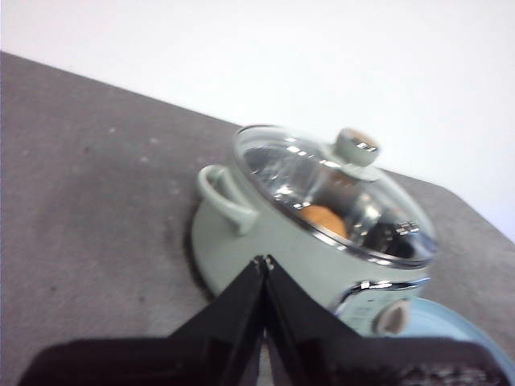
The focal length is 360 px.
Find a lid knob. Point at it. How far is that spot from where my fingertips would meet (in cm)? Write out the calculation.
Where the fingertips would meet: at (263, 267), depth ≈ 13.3 cm
Lid knob: at (356, 145), depth ≈ 34.9 cm
Forward = object depth - fingertip depth = 34.9 - 13.3 = 21.6 cm
Right of the fingertips ≈ 8.9 cm
Down from the fingertips ≈ -7.3 cm
Distance = √(forward² + right² + down²) = √(21.6² + 8.9² + (-7.3)²) = 24.5 cm
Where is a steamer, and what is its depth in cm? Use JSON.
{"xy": [314, 242], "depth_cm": 28.6}
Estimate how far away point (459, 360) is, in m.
0.05
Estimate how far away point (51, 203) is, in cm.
38.8
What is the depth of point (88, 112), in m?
0.60
